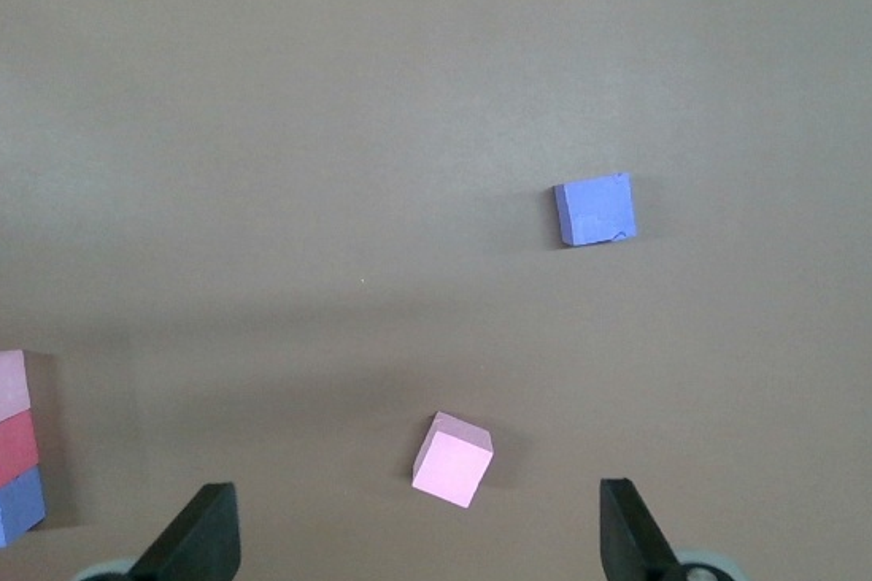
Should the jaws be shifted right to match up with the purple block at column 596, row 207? Yes
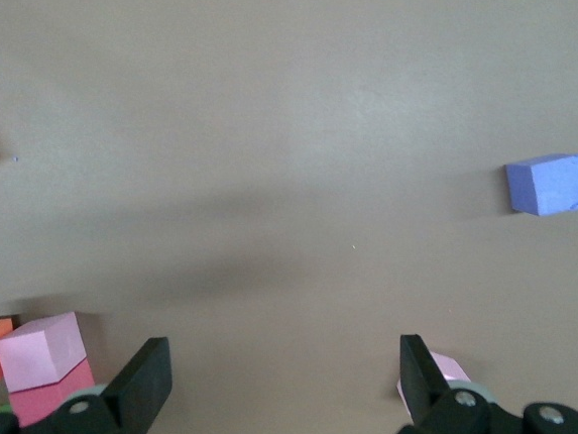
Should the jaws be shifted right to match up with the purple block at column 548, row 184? Yes
